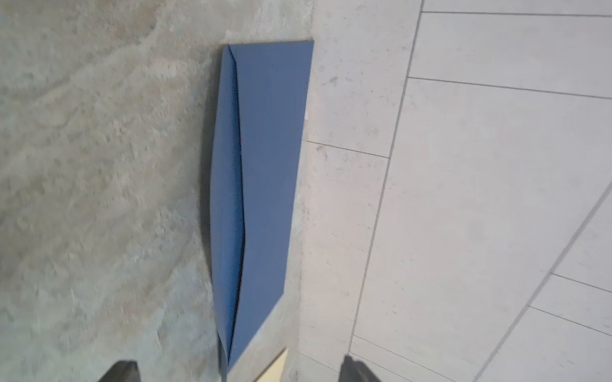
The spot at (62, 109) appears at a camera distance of 3.2 inches.
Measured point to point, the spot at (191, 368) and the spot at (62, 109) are 6.6 inches apart.
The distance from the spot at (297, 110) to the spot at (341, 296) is 9.9 inches.
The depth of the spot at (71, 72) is 3.2 inches.
